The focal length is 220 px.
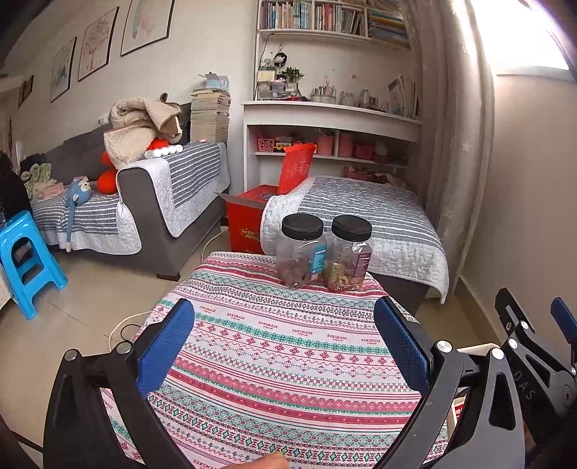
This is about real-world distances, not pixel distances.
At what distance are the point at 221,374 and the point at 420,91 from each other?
59.28 inches

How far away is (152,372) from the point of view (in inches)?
2.50

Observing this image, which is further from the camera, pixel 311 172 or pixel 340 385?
pixel 311 172

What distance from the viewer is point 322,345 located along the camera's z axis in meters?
0.393

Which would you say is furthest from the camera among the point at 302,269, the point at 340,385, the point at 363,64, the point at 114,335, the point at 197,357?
the point at 363,64

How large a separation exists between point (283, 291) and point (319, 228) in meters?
0.172

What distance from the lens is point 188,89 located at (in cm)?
116.8

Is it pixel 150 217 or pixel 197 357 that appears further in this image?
pixel 150 217

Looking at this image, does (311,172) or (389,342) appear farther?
(311,172)

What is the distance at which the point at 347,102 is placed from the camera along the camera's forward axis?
116.9 cm

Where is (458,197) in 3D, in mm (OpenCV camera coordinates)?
(606, -142, 585)

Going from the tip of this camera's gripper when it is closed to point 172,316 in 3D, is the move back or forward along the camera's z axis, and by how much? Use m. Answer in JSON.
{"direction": "back", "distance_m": 0.041}

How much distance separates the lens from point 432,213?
0.722 metres

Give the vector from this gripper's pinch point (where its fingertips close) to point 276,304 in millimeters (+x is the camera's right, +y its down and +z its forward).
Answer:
(-18, 113, 355)

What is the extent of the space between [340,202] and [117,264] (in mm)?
1062

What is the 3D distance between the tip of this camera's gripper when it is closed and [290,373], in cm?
29.0

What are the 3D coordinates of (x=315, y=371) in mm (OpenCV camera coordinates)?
(56, 236, 341)

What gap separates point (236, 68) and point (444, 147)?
4.185 ft

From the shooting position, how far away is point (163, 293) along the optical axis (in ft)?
2.735

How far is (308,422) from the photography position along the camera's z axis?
255mm

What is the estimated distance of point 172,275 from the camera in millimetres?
879

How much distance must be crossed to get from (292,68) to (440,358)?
1.546m

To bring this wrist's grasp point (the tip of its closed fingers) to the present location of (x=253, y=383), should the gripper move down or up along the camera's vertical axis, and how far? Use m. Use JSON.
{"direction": "down", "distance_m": 0.211}

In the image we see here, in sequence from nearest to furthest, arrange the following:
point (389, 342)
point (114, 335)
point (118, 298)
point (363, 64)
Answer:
point (389, 342) → point (114, 335) → point (118, 298) → point (363, 64)

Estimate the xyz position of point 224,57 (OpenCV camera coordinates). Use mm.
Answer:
(-388, -1186, 1058)

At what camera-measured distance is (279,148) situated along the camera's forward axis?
4.127 feet

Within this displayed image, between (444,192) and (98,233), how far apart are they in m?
1.425
